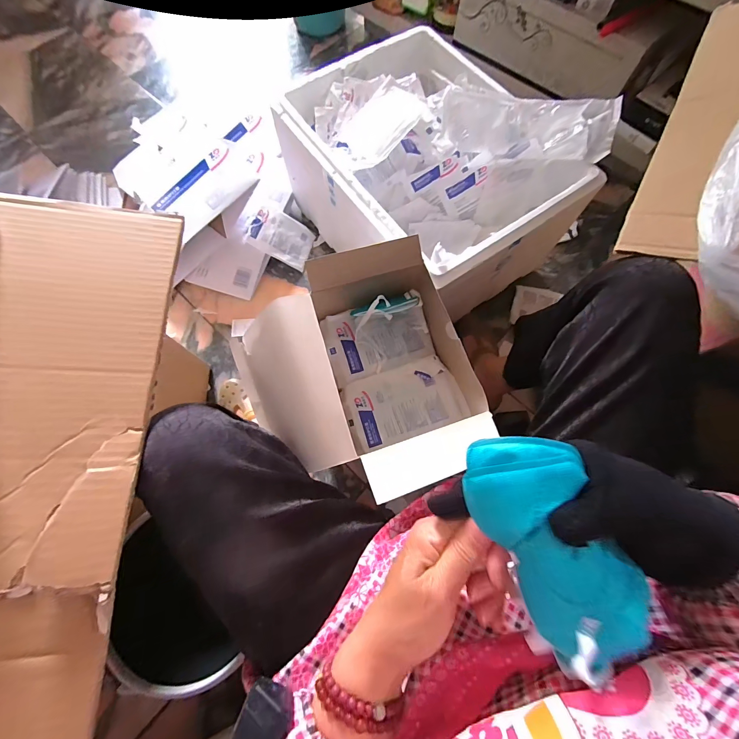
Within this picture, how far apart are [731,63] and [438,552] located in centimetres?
68.2

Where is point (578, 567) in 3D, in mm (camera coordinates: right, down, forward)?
(116, 110, 186)

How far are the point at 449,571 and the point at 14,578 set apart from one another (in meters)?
0.313

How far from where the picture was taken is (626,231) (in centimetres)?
38.9

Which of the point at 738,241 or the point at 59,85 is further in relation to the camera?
the point at 59,85

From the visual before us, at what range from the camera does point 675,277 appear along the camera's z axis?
348 millimetres

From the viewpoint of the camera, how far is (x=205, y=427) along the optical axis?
0.320 metres

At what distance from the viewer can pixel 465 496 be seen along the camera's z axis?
208 millimetres

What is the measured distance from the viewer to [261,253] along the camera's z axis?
2.927 ft

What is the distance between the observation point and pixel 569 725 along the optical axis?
177 mm

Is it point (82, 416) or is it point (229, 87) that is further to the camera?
point (229, 87)

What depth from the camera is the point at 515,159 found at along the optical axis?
637 mm

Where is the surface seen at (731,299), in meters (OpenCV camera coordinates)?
(0.346, -0.066, 0.319)

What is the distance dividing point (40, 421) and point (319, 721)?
314mm

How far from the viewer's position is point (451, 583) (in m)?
0.214

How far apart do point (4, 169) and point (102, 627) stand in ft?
4.565

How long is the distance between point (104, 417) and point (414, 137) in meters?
0.688

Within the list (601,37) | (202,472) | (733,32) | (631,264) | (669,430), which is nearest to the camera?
(202,472)

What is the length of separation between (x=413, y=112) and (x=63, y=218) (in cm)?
59.3

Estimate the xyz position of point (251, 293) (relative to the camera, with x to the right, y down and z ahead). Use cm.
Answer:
(-32.1, -20.6, 90.7)

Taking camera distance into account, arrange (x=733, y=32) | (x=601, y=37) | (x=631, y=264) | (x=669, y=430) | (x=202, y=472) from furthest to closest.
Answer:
1. (x=601, y=37)
2. (x=733, y=32)
3. (x=631, y=264)
4. (x=669, y=430)
5. (x=202, y=472)

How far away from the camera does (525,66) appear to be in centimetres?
94.2

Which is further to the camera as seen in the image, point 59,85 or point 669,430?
point 59,85
